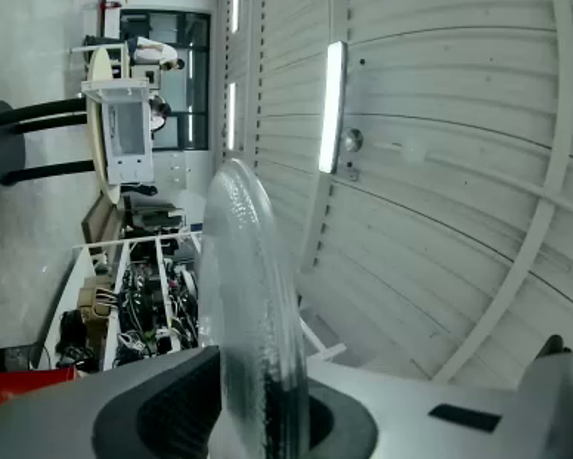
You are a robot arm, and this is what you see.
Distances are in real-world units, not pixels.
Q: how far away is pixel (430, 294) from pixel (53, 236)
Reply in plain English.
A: About 3.71 m, straight-line.
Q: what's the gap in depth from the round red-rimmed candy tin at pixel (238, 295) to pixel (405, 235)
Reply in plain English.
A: I can't spot any round red-rimmed candy tin.
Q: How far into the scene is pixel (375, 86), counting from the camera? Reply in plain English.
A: Depth: 2.13 m.
